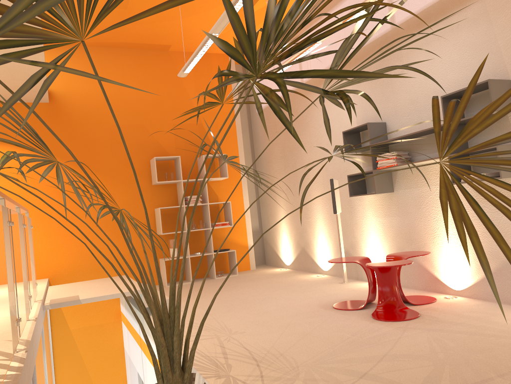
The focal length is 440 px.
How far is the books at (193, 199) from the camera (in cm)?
716.5
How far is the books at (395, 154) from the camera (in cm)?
467.9
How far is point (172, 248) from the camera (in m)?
6.92
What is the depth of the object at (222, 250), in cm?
729.1
